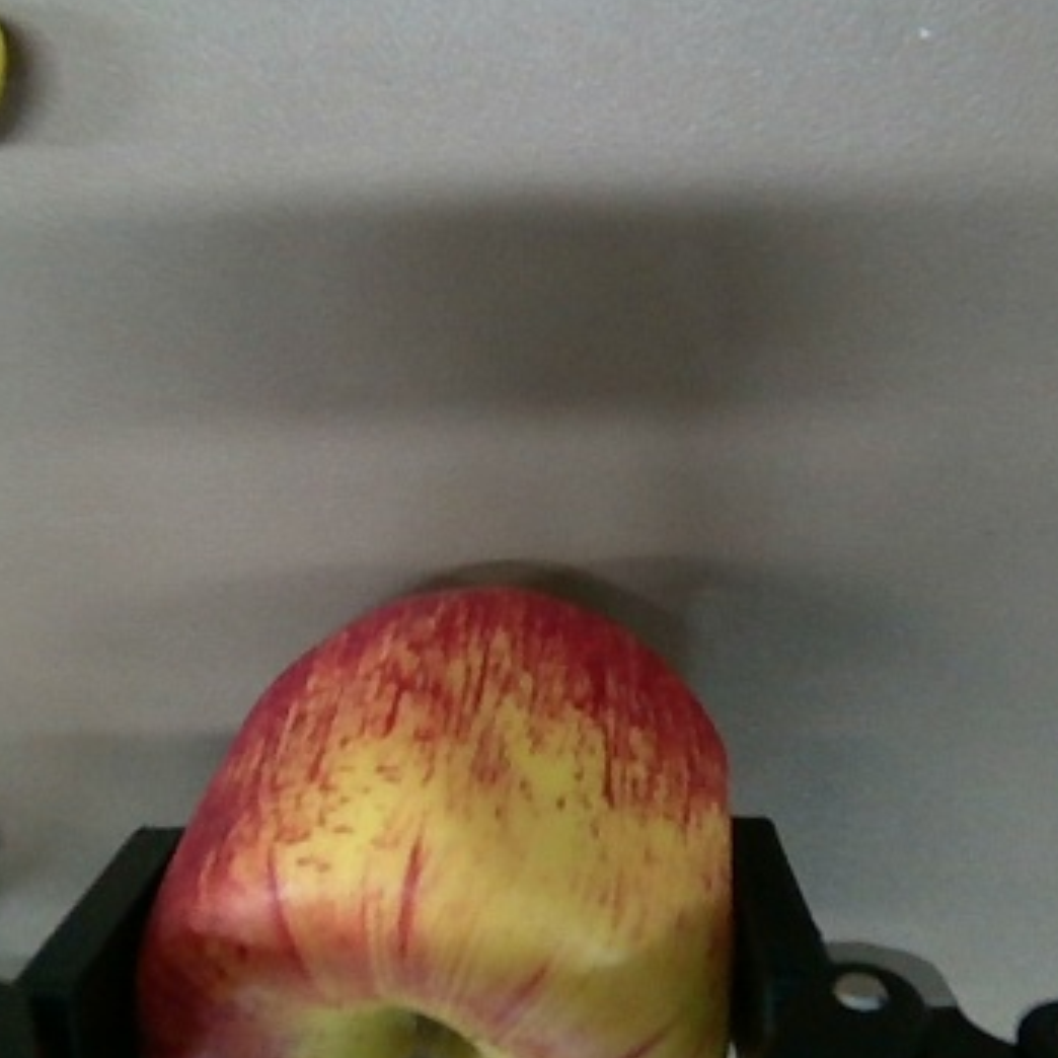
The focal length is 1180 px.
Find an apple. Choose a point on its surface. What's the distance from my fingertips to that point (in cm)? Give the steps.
Where the fingertips would meet: pixel (455, 872), depth ≈ 16.4 cm
Apple: pixel (442, 913), depth ≈ 11.5 cm
Forward = object depth - fingertip depth = 11.5 - 16.4 = -4.9 cm
Right of the fingertips ≈ 0.2 cm
Down from the fingertips ≈ -1.5 cm
Total distance = √(forward² + right² + down²) = √((-4.9)² + 0.2² + (-1.5)²) = 5.1 cm
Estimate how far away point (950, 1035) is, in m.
0.111
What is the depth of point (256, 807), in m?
0.125
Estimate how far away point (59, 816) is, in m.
0.187
